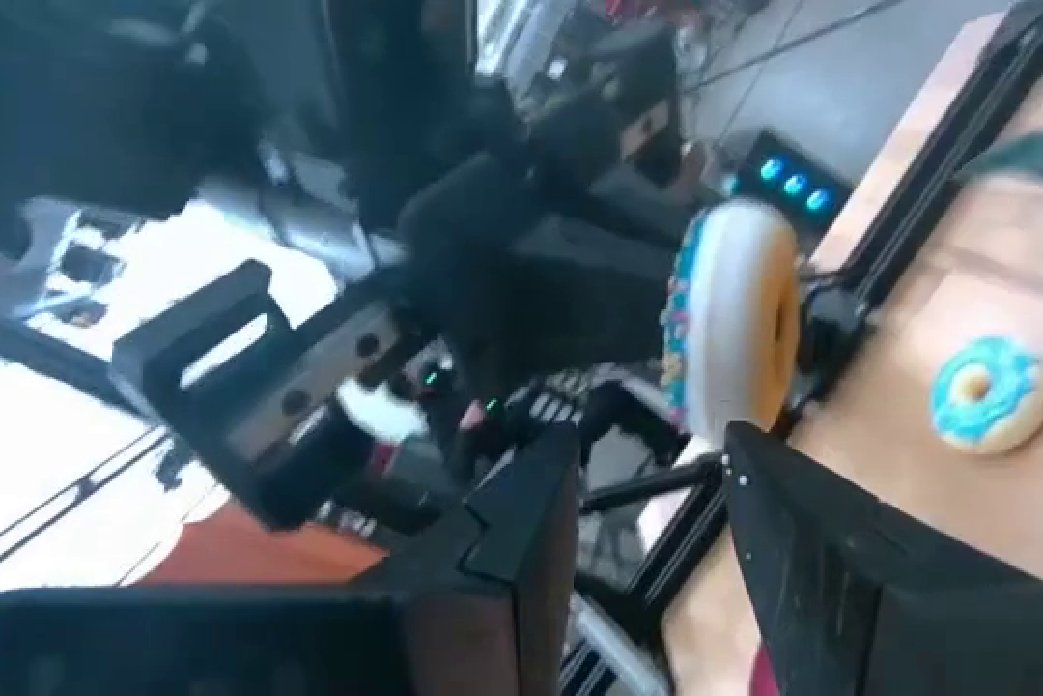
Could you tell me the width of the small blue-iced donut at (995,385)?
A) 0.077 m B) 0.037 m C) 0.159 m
A)
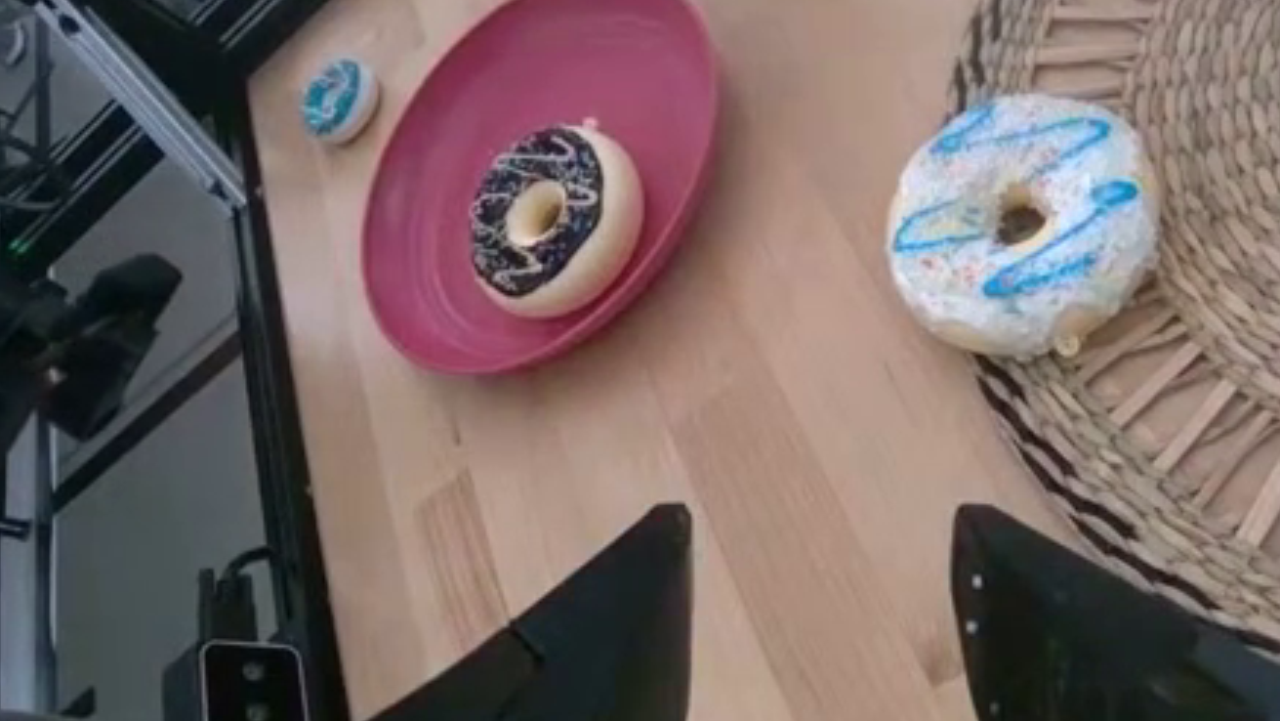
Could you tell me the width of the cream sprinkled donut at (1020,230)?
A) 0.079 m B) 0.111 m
A)
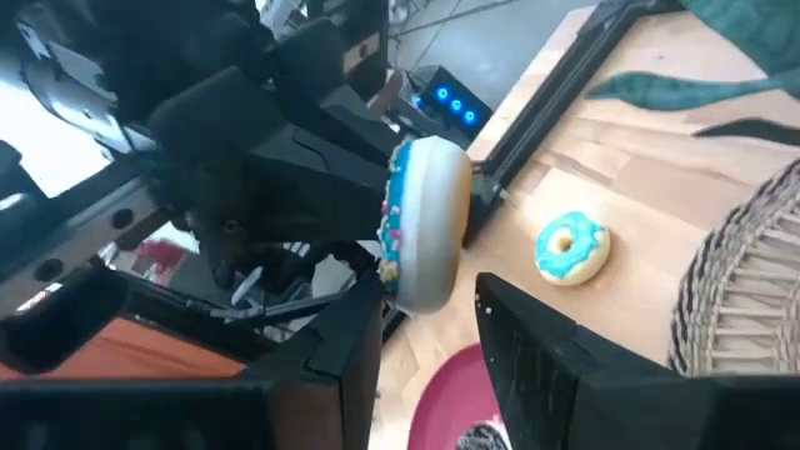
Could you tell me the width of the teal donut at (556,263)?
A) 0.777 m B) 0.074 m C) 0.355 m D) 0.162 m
B)
